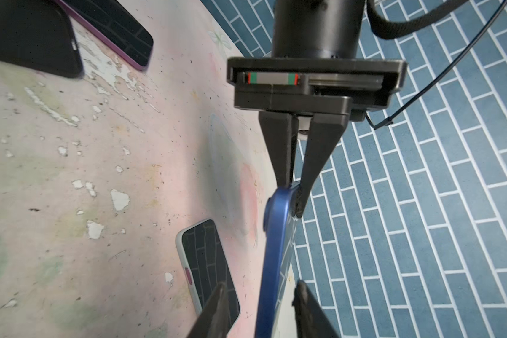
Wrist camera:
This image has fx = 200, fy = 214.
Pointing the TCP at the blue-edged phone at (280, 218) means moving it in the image up.
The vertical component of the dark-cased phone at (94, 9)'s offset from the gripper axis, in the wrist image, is 6 inches up.
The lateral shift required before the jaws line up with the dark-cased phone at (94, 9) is 7 inches to the left.
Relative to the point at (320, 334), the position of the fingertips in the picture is higher.
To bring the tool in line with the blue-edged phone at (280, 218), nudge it right.
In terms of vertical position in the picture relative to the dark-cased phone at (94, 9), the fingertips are further down.
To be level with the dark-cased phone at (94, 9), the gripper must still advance 9 inches.
